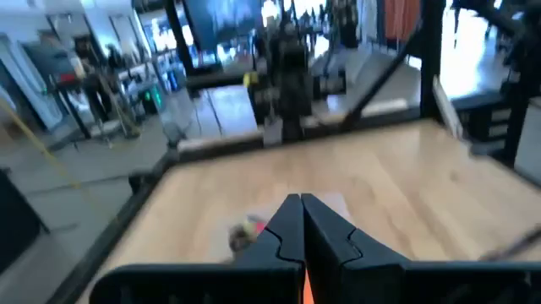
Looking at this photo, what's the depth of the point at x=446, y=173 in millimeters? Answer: Approximately 494 millimeters.
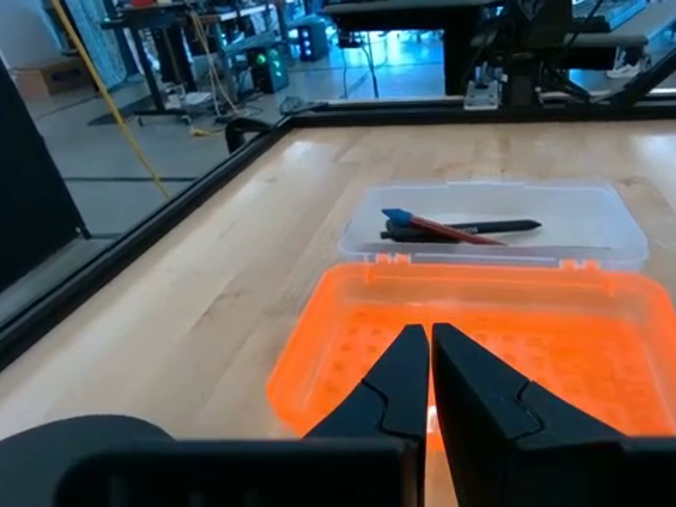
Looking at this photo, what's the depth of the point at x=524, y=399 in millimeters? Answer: Approximately 66 millimeters.
